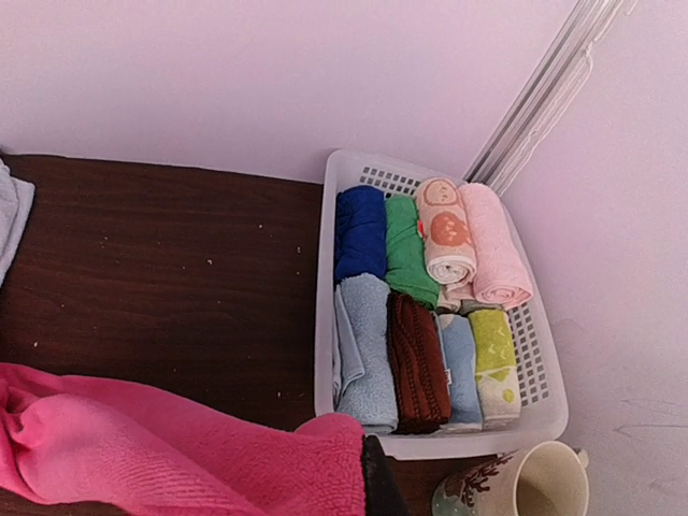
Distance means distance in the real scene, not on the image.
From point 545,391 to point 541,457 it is 9.4 cm.
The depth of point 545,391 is 33.1 cm.
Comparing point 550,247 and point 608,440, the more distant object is point 550,247.
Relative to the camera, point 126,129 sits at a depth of 41.1 cm.
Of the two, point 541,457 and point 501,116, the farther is point 501,116.
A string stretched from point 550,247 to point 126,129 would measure 58.5 cm.
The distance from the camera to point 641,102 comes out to 28.7 cm.
